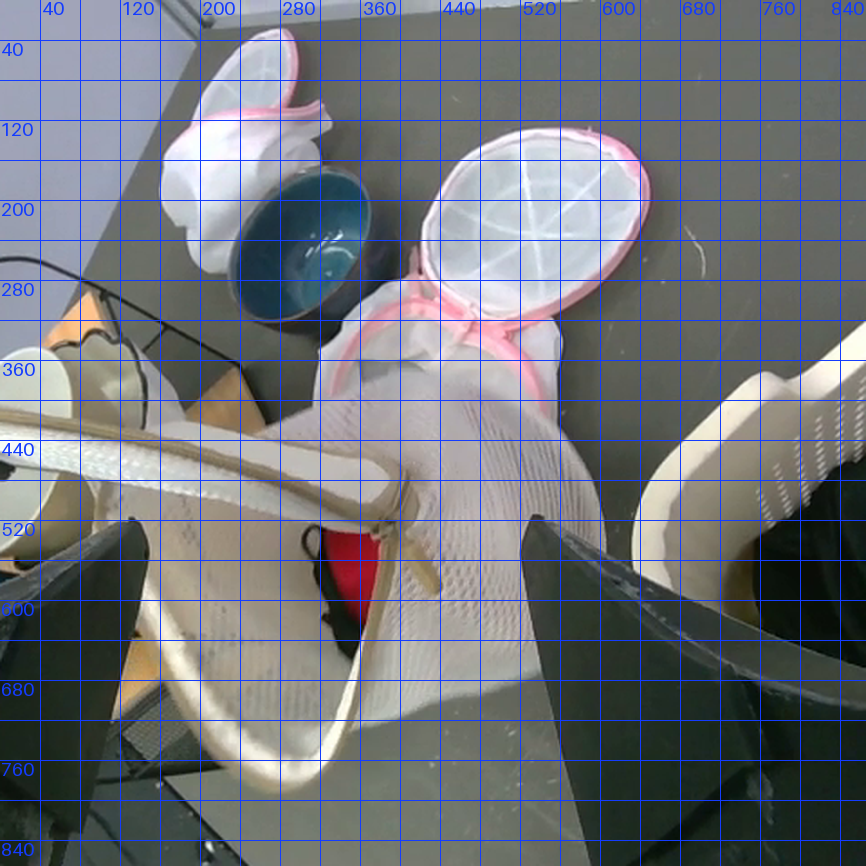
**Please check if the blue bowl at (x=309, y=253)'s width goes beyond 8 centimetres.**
Yes.

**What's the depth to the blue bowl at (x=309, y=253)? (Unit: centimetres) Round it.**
Looking through the camera, the blue bowl at (x=309, y=253) is about 62 centimetres away.

